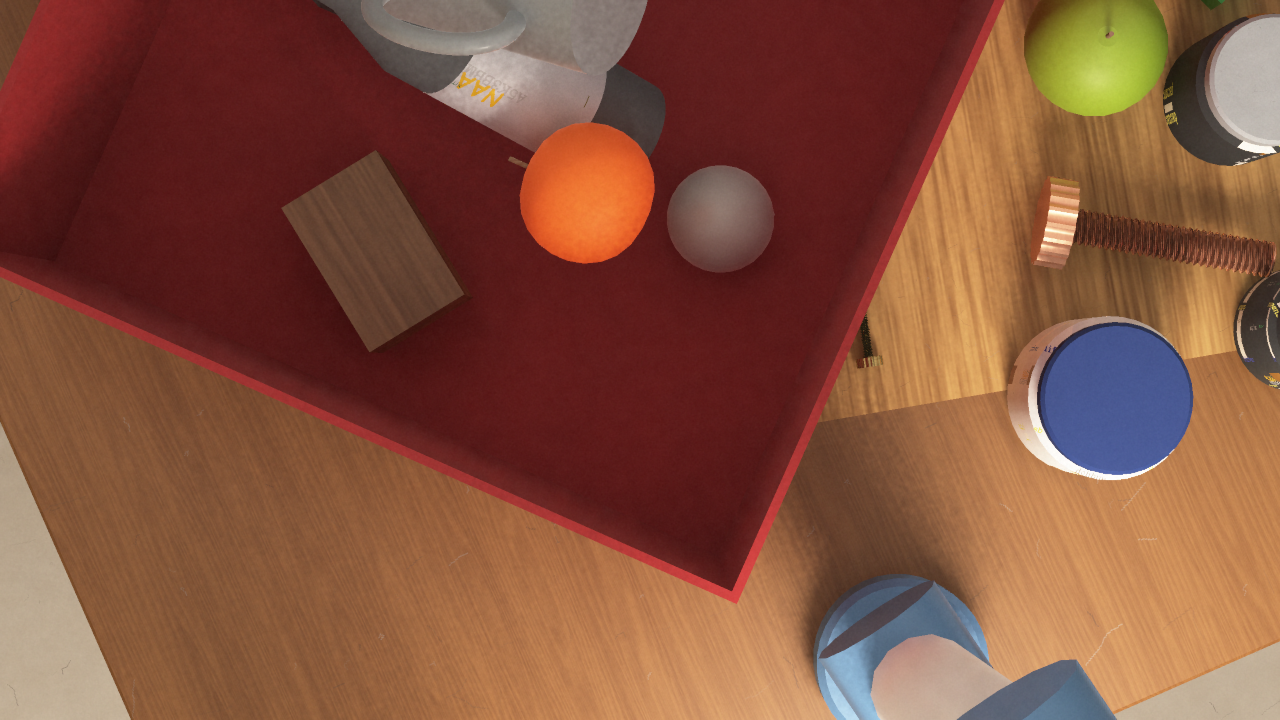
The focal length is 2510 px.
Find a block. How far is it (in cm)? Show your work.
Pixel: (377, 252)
Opposite edges: (331, 177), (422, 327)
Apparent span = sqrt((422 - 331)^2 + (327 - 177)^2) = 175 px
Physical span ≈ 9.0 cm
Depth = focal length * physical span / apparent span = 2510 * 9.0 / 175 = 129.1 cm
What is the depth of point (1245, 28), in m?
1.254
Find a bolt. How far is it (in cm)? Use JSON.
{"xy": [1135, 236], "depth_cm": 132.8}
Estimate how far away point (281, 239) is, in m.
1.358
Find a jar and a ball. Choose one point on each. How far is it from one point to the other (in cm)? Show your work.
Jar: at (1100, 397), depth ≈ 126.0 cm
Ball: at (720, 218), depth ≈ 130.1 cm
Difference across the image ≈ 21.0 cm
Depth difference = 130.1 - 126.0 = 4.1 cm
Straight-line distance = sqrt(difference across the image^2 + depth difference^2) = sqrt(21.0^2 + 4.1^2) = 21.4 cm
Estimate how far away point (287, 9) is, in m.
1.358
